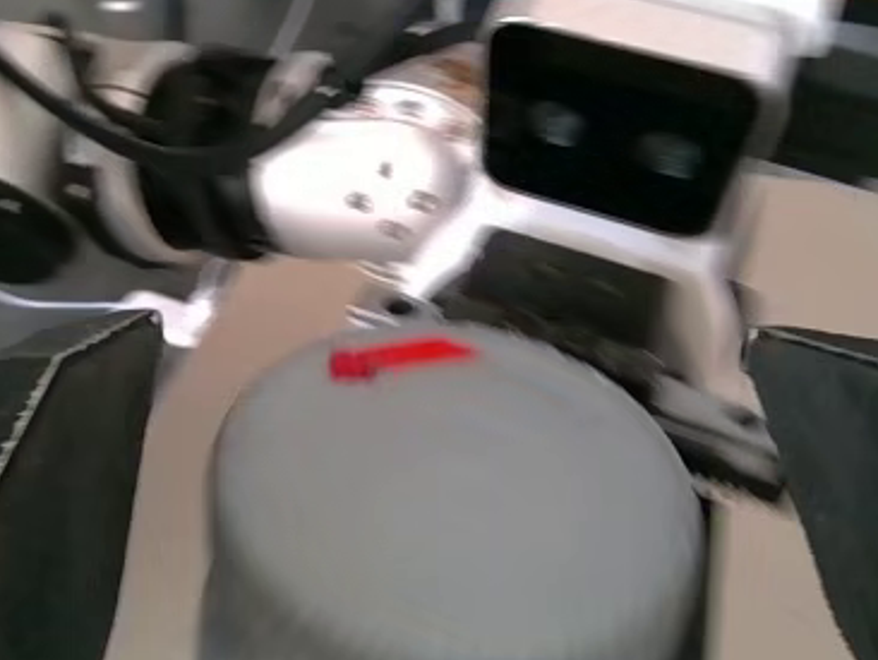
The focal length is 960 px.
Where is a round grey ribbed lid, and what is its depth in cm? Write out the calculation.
Location: (459, 541)
Endpoints: (217, 456), (689, 602)
Size in pixels = √((689 - 217)² + (602 - 456)²) = 494 px
Physical size ≈ 4.4 cm
Depth = focal length · physical size / size in pixels = 960 · 4.4 / 494 = 8.6 cm
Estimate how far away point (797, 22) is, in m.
0.125
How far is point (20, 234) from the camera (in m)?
0.283
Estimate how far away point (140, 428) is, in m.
0.092
